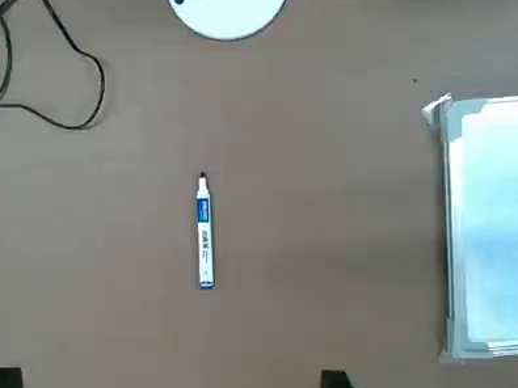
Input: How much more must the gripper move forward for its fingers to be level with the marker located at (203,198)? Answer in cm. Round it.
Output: 44 cm ahead.
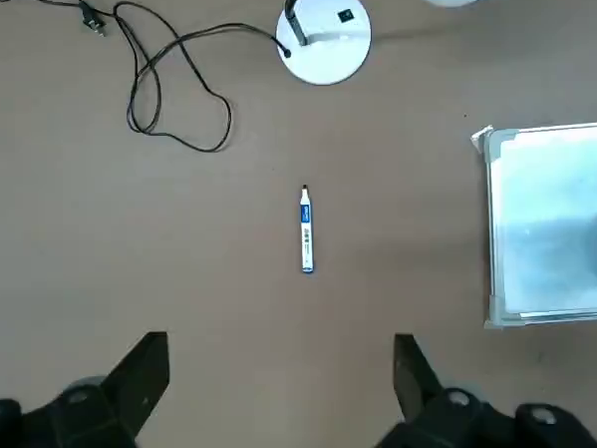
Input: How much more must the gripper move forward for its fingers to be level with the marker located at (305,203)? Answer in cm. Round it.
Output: 44 cm ahead.
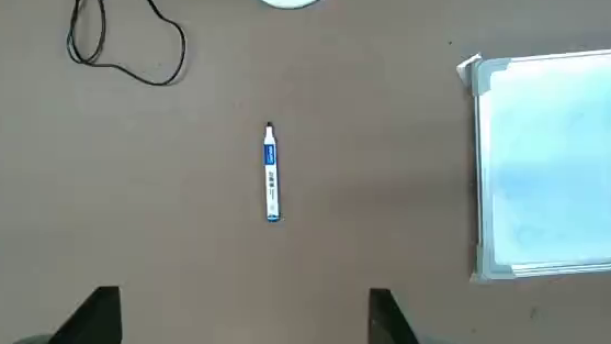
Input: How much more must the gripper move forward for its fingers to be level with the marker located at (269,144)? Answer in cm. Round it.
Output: 43 cm ahead.
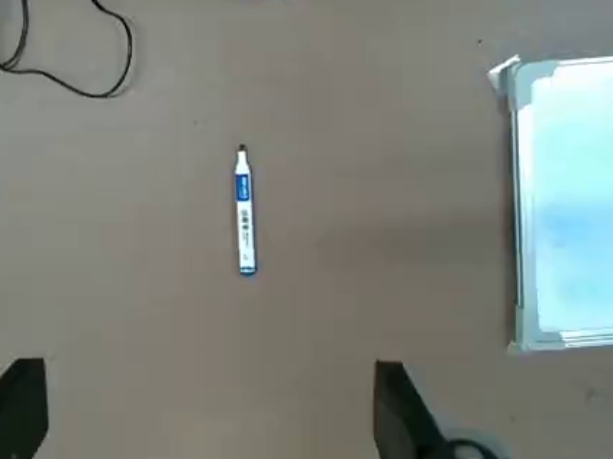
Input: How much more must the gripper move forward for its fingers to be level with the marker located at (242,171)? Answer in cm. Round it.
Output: 43 cm ahead.
